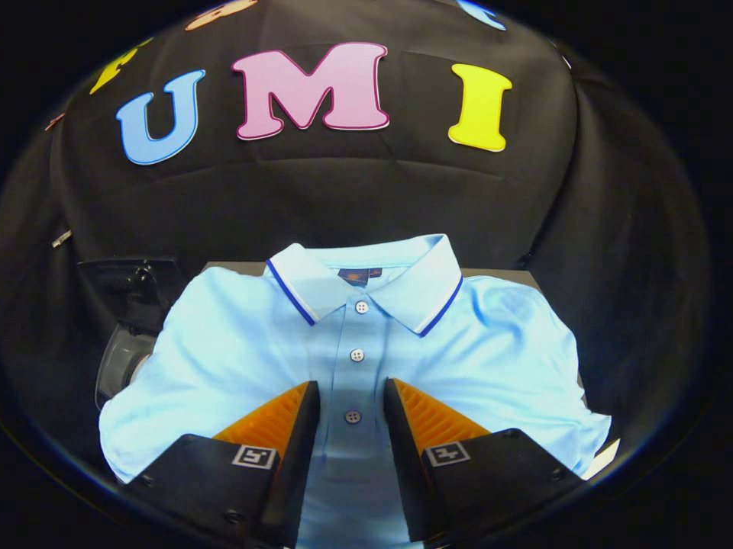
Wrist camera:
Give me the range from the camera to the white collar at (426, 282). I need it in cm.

About 17.9 cm

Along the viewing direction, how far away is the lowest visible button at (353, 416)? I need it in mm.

About 113 mm

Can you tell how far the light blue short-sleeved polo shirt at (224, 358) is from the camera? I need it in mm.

About 137 mm

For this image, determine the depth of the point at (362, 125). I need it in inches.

About 17.7 in

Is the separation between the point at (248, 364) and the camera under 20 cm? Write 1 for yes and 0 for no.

1

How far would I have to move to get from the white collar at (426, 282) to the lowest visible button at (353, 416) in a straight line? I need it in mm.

About 115 mm

